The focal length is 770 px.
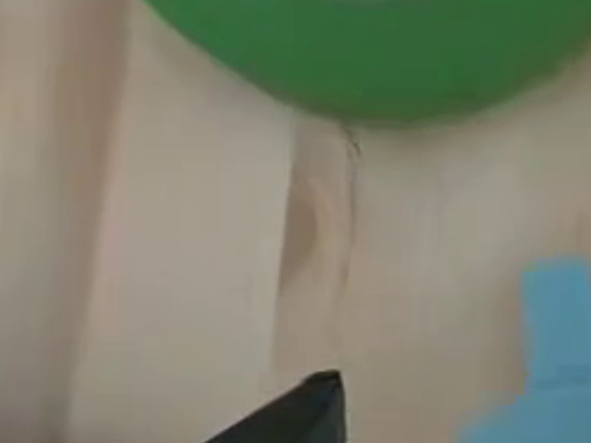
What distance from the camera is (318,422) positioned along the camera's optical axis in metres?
0.09

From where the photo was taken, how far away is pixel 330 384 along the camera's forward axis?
100 millimetres

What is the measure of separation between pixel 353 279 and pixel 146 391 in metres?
0.05

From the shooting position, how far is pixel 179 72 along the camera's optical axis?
0.18 metres

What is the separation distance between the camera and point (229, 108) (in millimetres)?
176

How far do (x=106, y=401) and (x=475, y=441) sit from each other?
0.09 meters

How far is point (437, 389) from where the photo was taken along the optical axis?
0.508 ft

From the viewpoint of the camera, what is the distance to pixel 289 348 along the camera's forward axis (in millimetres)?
166

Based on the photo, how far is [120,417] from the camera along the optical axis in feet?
0.58

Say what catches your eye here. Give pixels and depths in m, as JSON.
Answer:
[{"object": "small blue stapler remover", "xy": [575, 432], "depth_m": 0.108}]

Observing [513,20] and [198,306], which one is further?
[198,306]

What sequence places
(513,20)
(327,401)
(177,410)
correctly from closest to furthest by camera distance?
(327,401) → (513,20) → (177,410)

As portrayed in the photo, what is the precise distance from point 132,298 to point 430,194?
69 millimetres

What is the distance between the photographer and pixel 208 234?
0.572 feet

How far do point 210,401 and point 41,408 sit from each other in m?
0.04

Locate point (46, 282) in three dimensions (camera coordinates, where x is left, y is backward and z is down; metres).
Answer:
(0.053, -0.185, 0.014)

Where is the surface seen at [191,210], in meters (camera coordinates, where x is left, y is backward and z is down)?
(0.021, -0.176, -0.002)

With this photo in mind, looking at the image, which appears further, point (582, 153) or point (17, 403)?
point (17, 403)
